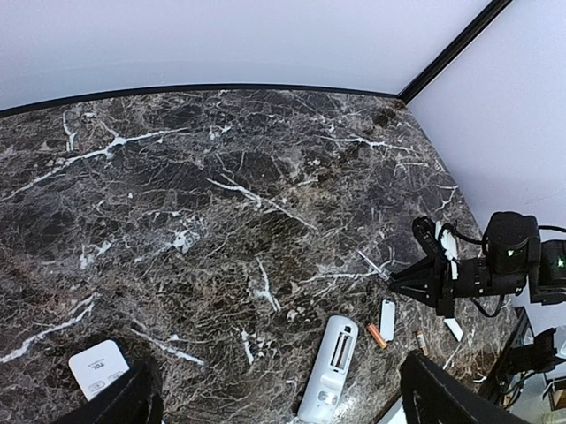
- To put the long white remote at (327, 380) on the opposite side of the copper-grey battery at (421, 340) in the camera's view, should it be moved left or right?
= right
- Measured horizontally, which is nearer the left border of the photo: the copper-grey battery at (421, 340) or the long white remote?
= the long white remote
